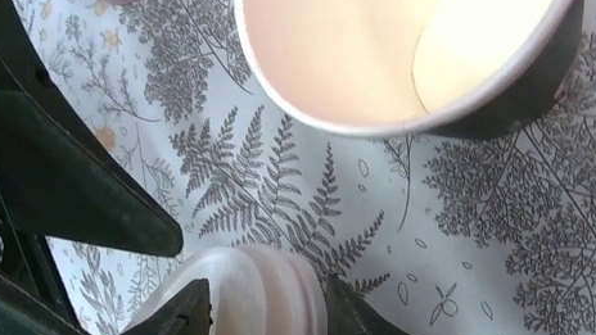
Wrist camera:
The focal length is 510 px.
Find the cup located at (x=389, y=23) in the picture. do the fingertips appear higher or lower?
lower
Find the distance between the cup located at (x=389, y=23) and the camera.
192 mm
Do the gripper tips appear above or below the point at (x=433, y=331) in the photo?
above
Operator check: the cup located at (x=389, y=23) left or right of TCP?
right
